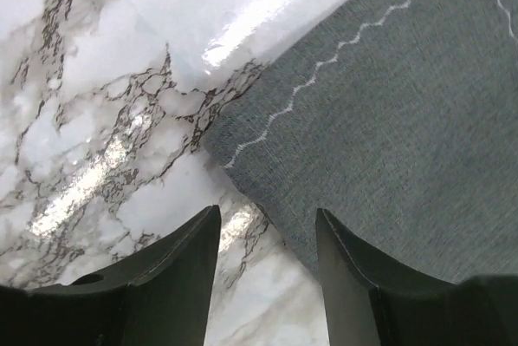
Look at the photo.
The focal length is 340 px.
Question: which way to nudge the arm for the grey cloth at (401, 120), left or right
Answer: right

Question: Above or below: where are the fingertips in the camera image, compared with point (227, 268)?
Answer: above

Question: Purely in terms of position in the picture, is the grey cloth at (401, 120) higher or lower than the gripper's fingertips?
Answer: higher

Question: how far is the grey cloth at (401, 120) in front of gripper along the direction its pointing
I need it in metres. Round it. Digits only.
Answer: 0.10

